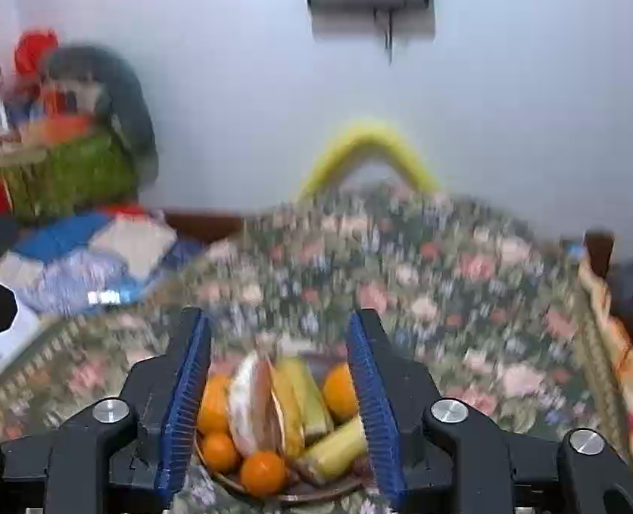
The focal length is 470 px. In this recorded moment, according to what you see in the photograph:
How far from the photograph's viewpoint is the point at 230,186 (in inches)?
72.10

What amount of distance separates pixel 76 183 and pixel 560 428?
5.517ft

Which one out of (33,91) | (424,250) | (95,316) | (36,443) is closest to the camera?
(36,443)

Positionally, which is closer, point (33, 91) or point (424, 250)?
point (424, 250)

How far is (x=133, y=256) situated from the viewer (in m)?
1.099

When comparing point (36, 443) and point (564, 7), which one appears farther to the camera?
point (564, 7)

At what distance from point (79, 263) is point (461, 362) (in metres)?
0.918

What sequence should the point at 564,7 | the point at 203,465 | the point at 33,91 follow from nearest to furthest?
the point at 203,465
the point at 564,7
the point at 33,91

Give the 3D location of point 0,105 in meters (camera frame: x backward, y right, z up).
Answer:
(-1.588, -1.341, 0.622)

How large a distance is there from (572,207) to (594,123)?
307 millimetres

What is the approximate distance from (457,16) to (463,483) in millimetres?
1529

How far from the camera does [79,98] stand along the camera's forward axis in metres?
1.594

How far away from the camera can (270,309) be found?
626 mm

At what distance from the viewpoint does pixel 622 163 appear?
1.356 meters

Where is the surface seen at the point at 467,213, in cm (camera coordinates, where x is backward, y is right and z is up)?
(-78.1, 26.2, 7.0)

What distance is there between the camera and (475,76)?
138.0 cm

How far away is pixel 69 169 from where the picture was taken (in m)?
1.525

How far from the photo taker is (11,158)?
149.8cm

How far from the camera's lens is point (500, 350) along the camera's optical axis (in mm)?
518

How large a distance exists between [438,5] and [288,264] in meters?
1.074

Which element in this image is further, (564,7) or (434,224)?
(564,7)

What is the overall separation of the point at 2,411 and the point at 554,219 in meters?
1.663

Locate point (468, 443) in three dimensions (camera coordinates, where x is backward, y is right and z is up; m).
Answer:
(-0.076, 0.027, -0.033)
